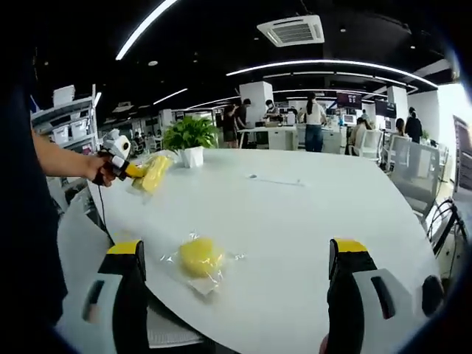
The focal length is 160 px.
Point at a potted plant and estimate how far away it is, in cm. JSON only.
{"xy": [189, 136], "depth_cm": 83.0}
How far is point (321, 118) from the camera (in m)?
2.339
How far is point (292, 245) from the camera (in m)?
0.298
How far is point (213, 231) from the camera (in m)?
0.374
